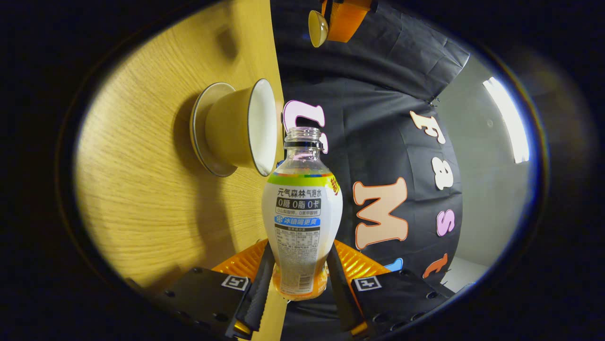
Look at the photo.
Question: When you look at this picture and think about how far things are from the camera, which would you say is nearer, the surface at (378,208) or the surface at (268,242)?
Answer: The surface at (268,242).

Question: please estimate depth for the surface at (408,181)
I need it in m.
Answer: About 0.738 m.

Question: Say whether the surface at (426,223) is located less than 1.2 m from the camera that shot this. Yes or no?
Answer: Yes.

